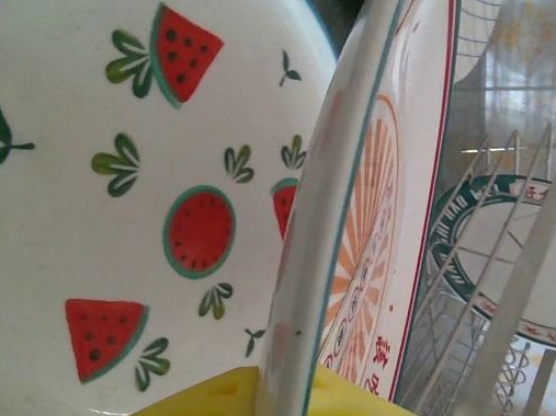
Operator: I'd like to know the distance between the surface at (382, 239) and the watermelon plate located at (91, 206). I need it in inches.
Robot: Around 4.0in.
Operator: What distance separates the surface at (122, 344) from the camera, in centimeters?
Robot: Approximately 16.0cm.
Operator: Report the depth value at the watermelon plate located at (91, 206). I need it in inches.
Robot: Around 5.6in.
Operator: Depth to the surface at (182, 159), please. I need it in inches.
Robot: About 6.7in.
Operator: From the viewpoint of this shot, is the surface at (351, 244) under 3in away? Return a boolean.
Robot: false
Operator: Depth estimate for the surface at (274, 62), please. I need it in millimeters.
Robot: Roughly 200mm.
